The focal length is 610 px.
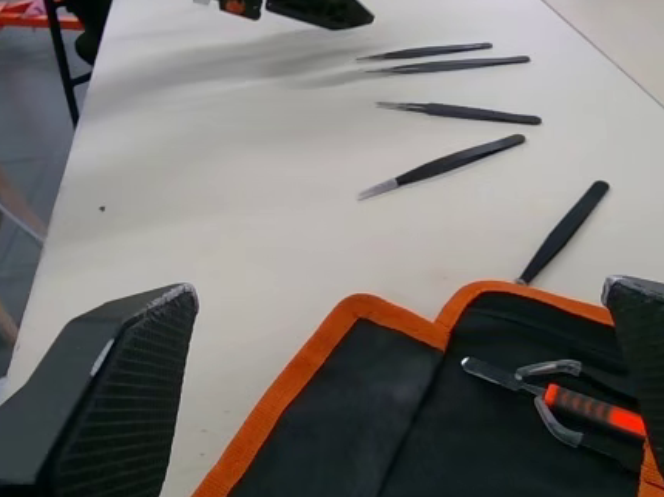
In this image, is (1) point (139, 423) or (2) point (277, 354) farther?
(2) point (277, 354)

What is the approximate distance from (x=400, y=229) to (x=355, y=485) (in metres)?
0.146

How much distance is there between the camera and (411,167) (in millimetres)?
361

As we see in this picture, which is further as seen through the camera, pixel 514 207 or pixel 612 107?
pixel 612 107

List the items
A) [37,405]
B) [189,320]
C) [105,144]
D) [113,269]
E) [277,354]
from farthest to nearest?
[105,144]
[113,269]
[277,354]
[189,320]
[37,405]

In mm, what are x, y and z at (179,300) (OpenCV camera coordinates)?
(-24, 8, 97)

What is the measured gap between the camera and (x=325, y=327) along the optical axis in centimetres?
26.0

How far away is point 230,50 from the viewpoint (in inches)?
19.09

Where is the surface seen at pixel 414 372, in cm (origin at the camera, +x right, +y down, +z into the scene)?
(3.4, 5.1, 24.6)

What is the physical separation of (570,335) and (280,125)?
0.231 m

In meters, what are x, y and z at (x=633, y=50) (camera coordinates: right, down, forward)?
(0.229, -0.151, 0.455)

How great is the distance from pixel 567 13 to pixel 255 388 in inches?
17.06

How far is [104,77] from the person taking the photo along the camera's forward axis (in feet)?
1.513

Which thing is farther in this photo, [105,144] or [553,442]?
[105,144]

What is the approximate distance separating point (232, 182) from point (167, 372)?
27.9cm

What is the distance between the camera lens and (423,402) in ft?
0.786

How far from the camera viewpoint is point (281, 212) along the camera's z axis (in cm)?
33.8

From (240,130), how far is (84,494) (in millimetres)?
353

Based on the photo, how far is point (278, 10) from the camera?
0.435 metres

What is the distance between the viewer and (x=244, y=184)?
0.359 meters

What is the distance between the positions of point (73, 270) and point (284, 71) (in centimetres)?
22.3

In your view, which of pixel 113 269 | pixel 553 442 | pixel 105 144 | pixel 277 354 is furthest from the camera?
pixel 105 144

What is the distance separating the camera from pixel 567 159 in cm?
35.7
